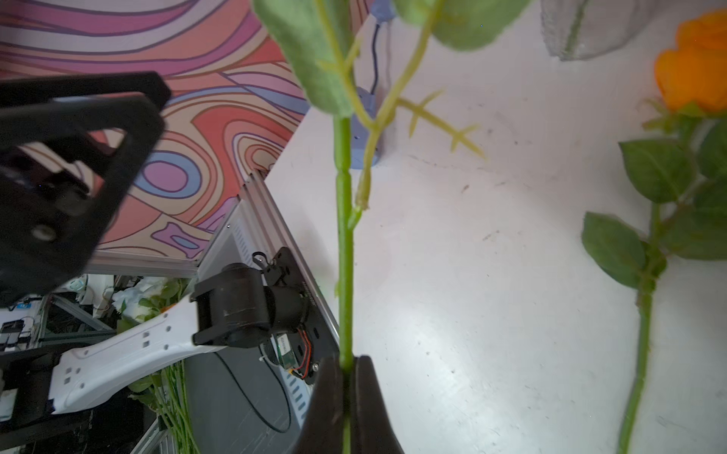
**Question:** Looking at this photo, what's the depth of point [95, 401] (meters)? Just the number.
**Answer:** 0.306

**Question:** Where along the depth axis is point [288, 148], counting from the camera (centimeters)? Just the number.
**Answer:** 50.8

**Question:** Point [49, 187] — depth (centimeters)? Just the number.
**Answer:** 11.3

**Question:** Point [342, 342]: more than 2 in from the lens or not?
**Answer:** Yes

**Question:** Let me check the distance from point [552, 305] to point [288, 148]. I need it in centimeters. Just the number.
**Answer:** 46.6

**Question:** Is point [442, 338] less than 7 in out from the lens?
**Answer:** No

